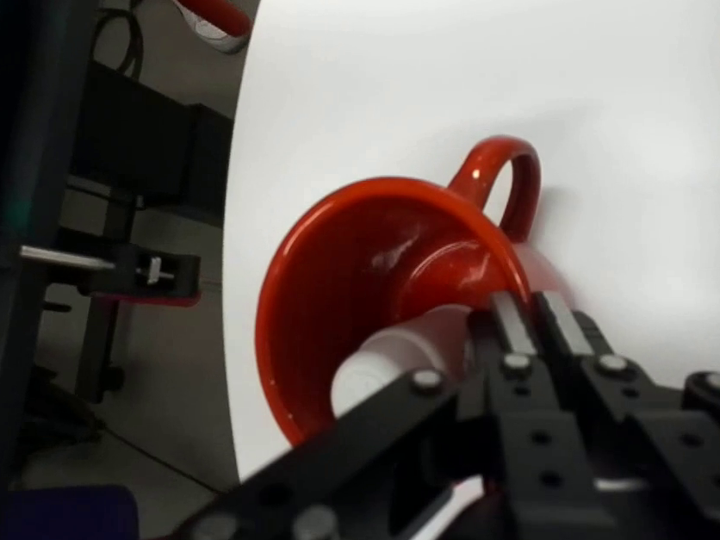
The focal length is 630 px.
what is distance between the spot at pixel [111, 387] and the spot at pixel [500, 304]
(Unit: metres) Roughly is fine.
1.35 m
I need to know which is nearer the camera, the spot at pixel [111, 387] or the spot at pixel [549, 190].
The spot at pixel [549, 190]
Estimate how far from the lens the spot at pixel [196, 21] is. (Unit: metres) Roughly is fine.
1.33 m
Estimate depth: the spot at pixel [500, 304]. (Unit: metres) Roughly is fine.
0.16 m
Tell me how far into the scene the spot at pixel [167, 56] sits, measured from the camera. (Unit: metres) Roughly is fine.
1.47 m
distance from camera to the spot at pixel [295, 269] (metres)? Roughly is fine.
0.20 m
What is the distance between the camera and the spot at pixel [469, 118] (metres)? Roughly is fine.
0.27 m
